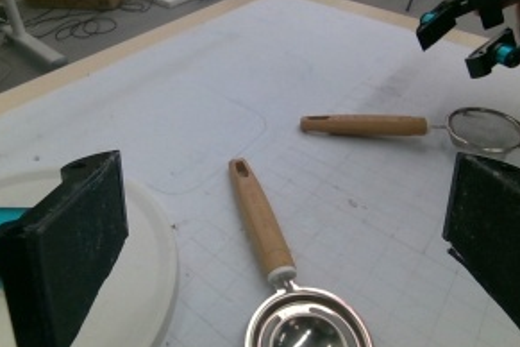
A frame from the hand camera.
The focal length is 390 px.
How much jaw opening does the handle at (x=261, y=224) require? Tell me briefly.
The estimated width of the handle at (x=261, y=224) is 2.2 centimeters.
